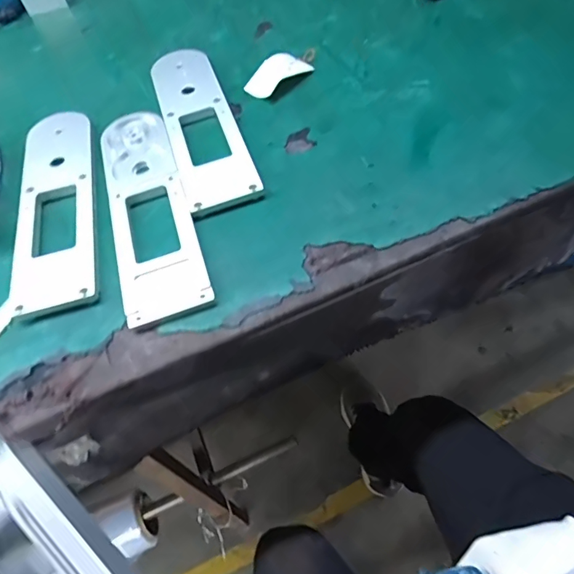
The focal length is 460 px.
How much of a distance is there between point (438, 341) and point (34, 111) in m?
0.981

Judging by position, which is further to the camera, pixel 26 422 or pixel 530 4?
pixel 530 4

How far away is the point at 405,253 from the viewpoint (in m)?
0.422

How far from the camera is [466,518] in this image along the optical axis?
0.506 metres

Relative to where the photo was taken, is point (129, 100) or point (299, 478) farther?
point (299, 478)

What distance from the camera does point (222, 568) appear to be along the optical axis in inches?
36.69

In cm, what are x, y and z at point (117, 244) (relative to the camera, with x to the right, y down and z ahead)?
(-16.7, -4.2, 44.9)

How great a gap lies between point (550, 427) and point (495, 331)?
24.0cm

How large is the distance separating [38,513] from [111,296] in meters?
0.209

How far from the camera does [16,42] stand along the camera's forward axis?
2.266ft

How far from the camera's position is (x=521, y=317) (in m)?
1.092

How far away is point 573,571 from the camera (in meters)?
0.356

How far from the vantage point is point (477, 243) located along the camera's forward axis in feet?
1.416

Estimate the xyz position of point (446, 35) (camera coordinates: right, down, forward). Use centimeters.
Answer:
(21.0, -33.1, 60.1)

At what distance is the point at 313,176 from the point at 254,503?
31.68 inches

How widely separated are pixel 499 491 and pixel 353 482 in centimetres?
55.8

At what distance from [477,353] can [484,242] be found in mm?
786

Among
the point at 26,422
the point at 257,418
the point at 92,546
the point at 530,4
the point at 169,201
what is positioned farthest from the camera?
the point at 257,418

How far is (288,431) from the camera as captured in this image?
3.470 ft

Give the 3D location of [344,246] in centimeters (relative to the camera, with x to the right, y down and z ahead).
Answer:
(5.5, -3.8, 43.3)

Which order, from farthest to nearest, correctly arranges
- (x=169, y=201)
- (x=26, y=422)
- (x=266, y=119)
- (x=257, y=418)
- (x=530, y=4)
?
1. (x=257, y=418)
2. (x=530, y=4)
3. (x=266, y=119)
4. (x=169, y=201)
5. (x=26, y=422)

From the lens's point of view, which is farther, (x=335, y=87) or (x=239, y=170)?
(x=335, y=87)

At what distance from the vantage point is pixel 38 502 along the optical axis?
0.264 m
